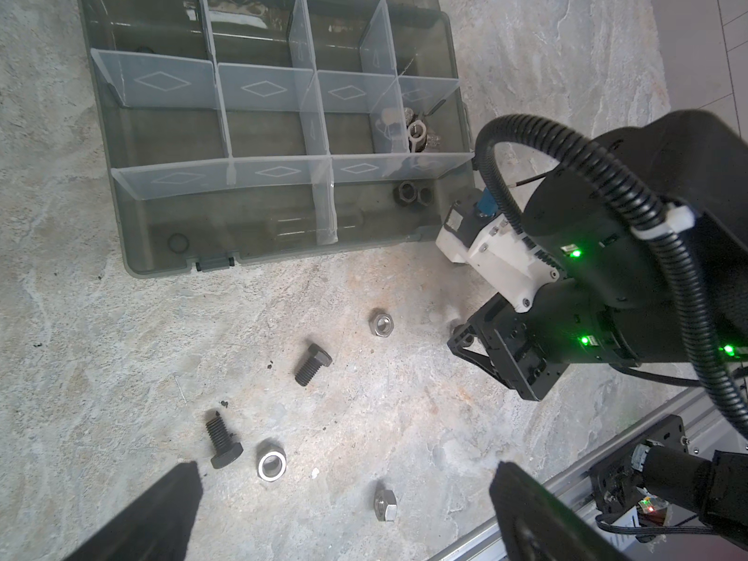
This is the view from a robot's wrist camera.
### If the image is cropped to the columns between its left edge and the black screw at x=229, y=449's center, is the silver nut at x=384, y=499's center inside the crop? Return JSON.
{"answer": "no"}

### If the frame were rotated by two half-turns, where would the silver nut at x=384, y=499 sit relative to the black screw at x=229, y=449, left or right? Return JSON.
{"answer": "right"}

